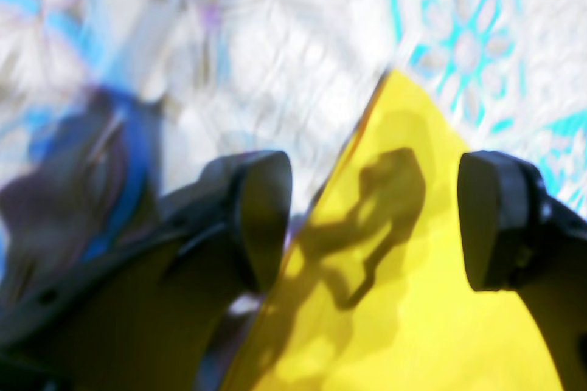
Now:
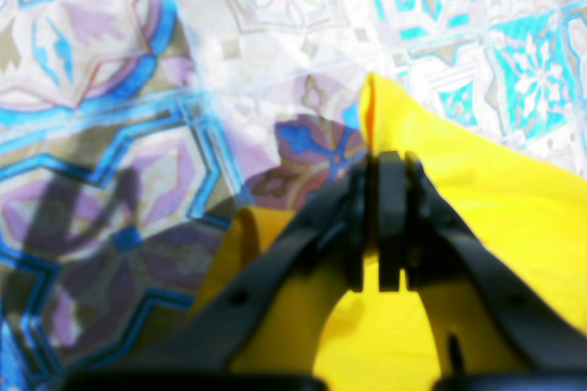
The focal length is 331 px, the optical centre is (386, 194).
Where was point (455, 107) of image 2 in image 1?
hidden
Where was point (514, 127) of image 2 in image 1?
hidden
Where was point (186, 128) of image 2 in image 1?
hidden
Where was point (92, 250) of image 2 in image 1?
out of view
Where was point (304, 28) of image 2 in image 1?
[316, 160]
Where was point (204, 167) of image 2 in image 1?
hidden
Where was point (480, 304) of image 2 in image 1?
on the gripper
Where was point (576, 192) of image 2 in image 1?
out of view
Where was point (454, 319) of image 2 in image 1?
on the gripper
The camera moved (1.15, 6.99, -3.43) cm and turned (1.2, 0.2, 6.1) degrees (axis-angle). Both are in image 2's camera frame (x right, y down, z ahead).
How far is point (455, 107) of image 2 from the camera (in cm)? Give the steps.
Same point in image 1: hidden, so can't triangulate
Estimated depth ≈ 20.3 cm
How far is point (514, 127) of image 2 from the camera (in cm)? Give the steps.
Same point in image 1: hidden, so can't triangulate
Estimated depth ≈ 23.4 cm
